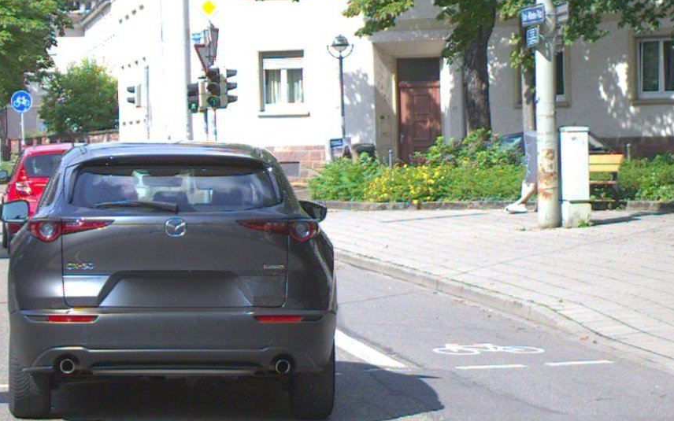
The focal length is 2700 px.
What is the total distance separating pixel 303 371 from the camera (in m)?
13.9

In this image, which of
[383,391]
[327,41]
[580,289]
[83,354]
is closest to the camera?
[83,354]

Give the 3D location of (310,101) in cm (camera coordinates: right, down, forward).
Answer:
(-68, -277, 6894)

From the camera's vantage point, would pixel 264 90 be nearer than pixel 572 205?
No

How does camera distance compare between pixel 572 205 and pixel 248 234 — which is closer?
pixel 248 234

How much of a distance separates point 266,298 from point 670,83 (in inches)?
2075

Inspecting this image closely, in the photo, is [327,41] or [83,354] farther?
[327,41]

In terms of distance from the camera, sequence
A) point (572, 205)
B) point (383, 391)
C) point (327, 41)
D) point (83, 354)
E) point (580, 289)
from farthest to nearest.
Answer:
point (327, 41) > point (572, 205) > point (580, 289) > point (383, 391) > point (83, 354)

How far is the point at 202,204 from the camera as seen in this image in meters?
13.7

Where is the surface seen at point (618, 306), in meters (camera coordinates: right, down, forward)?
(2.35, 0.80, 22.71)

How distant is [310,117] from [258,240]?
5499cm

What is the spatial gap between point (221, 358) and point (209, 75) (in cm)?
5573

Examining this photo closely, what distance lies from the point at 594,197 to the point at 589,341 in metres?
15.4

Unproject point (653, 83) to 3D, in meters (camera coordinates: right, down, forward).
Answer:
(7.60, -3.05, 65.39)

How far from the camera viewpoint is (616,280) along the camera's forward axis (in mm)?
25344

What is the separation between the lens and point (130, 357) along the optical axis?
45.0 feet

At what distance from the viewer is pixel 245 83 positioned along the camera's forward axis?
56.1 metres

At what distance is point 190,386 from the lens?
14.7m

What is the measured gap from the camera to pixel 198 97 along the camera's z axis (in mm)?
69364

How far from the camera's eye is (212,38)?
2725 inches

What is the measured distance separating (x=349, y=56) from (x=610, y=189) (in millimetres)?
32617

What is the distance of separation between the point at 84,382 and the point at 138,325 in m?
0.60

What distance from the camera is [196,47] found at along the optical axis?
228ft
